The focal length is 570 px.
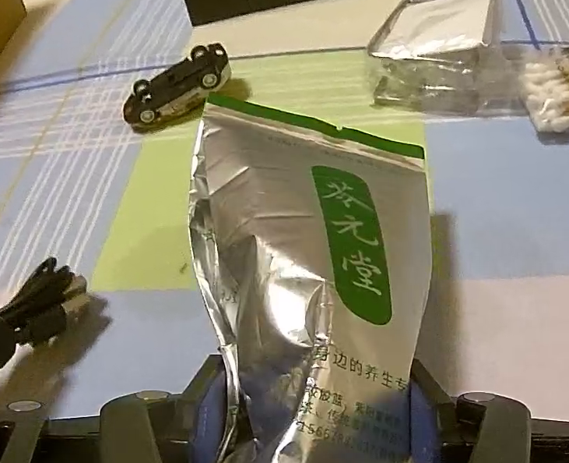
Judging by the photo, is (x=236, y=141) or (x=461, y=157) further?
(x=461, y=157)

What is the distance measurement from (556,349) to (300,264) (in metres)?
0.118

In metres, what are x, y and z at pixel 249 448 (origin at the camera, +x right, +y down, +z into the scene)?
(-0.008, 0.045, 0.116)

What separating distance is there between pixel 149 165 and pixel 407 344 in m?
0.206

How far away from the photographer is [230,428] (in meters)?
0.119

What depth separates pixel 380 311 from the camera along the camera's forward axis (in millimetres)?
129

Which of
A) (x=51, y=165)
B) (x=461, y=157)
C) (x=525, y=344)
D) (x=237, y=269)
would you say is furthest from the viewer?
(x=51, y=165)

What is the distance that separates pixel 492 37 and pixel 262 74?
0.136 meters

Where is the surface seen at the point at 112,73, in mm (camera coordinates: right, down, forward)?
(-116, -105, 370)

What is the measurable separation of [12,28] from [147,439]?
47.2 centimetres

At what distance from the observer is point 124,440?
8.0 cm

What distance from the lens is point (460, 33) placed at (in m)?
0.267

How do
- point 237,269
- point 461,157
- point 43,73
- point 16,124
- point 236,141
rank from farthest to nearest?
1. point 43,73
2. point 16,124
3. point 461,157
4. point 236,141
5. point 237,269

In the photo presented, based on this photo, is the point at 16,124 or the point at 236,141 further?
the point at 16,124

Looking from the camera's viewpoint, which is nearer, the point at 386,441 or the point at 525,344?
the point at 386,441

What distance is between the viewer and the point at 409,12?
29.9cm

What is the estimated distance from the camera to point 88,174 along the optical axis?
30.3 centimetres

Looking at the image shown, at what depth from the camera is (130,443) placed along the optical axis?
0.079 m

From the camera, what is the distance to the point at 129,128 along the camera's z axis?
32.4cm

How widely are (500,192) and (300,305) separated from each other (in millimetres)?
155

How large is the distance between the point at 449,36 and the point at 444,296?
133 mm

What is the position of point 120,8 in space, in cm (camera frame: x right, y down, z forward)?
(-13.4, -18.0, 43.5)

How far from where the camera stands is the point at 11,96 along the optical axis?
0.379 m
